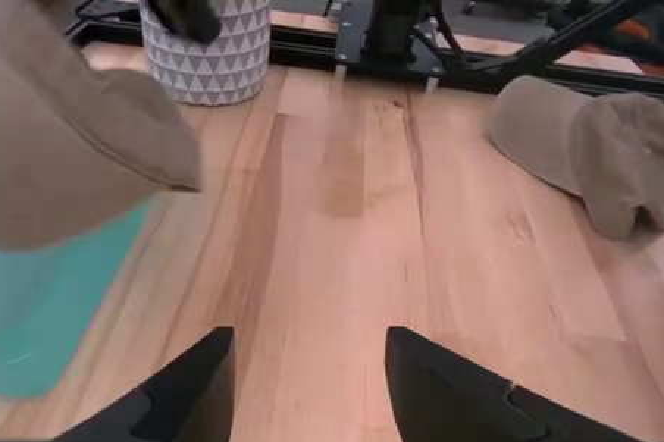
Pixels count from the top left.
<question>How should the jaws travel relative to themselves to get to the beige hat at (629,154) (cm)? Roughly is fine.</question>
<answer>29 cm to the right, 1 cm up and 31 cm forward to reach the beige hat at (629,154).</answer>
